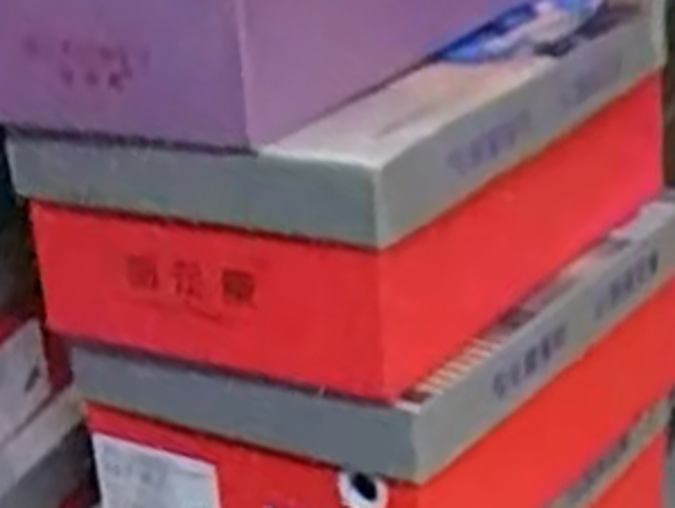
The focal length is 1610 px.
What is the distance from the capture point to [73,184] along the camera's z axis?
76.7cm

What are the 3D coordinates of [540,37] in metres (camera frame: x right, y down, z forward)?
(0.101, -0.108, 0.831)

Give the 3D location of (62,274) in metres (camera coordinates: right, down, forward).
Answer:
(-0.138, 0.010, 0.802)

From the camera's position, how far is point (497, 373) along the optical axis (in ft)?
2.48

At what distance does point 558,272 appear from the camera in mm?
786

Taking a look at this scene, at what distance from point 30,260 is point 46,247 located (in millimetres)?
19

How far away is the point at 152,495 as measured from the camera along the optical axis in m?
0.83

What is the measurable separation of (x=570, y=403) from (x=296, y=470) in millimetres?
154

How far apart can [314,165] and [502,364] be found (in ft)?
0.47

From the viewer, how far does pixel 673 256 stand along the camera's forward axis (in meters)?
0.87

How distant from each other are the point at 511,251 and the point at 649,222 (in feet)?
0.47

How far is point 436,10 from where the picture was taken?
84.6 cm

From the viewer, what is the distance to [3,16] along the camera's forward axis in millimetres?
751

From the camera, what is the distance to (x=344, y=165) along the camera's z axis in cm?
67.4

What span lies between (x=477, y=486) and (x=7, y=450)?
10.89 inches

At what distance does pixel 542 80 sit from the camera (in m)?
0.77

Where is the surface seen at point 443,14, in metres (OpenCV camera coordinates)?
(0.053, -0.122, 0.847)
